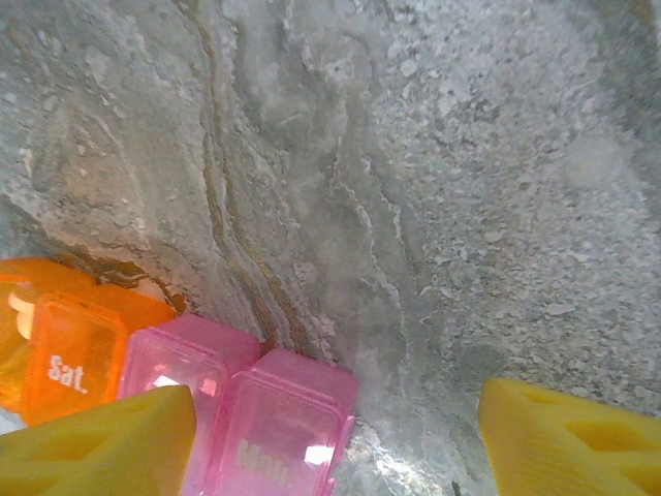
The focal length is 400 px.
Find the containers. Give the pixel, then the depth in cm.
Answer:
[248, 403], 9.2 cm

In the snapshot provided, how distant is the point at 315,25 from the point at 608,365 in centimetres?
10.9

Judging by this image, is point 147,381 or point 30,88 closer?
point 147,381

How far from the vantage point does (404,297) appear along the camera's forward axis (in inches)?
4.08

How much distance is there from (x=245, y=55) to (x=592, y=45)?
8.4cm

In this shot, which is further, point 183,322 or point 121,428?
point 183,322

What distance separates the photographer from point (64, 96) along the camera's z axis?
0.407ft

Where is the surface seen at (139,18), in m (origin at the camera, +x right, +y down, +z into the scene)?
(-0.055, -0.066, 0.115)

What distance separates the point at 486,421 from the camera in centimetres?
9.0

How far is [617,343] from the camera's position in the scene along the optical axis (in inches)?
3.64

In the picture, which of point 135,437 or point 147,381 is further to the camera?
point 147,381

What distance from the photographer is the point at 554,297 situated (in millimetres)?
95

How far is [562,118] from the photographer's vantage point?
91 millimetres

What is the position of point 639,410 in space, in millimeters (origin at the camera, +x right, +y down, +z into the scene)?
(71, 38, 93)

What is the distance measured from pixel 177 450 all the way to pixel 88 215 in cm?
8.0

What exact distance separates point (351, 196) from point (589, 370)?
71 millimetres

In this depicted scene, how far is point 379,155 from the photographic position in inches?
4.01

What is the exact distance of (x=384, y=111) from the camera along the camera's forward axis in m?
0.10
